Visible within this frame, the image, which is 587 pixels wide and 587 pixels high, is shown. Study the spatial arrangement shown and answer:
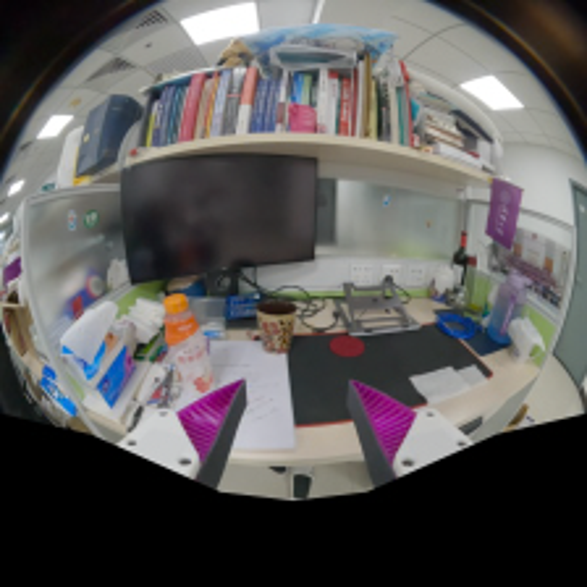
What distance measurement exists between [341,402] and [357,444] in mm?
96

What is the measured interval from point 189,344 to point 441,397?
47.9cm

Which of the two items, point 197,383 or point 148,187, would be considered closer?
point 197,383

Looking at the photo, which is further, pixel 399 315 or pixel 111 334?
pixel 399 315

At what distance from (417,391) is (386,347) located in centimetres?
16.6

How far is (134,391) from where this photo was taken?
0.34 metres

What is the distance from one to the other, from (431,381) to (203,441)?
480 millimetres

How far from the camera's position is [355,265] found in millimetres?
772

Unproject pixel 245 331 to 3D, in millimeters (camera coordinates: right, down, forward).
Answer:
(-137, 108, 614)

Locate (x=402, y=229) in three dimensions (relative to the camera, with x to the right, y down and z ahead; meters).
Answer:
(0.389, -0.229, 0.746)

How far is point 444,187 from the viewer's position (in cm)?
66.2

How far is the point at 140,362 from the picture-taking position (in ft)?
1.39

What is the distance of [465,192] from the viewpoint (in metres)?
0.66

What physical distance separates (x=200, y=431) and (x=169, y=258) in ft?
1.87

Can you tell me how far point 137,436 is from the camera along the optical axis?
0.06 m

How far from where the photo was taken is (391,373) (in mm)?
441

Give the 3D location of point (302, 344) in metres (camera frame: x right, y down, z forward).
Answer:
(0.019, 0.130, 0.559)

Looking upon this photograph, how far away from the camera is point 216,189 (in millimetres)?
525

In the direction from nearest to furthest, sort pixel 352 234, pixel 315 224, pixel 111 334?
pixel 111 334 → pixel 315 224 → pixel 352 234

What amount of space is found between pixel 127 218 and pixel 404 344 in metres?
0.80

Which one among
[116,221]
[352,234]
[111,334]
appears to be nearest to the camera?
[111,334]

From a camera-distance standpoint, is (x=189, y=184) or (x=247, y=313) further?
(x=247, y=313)

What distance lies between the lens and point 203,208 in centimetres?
53.2
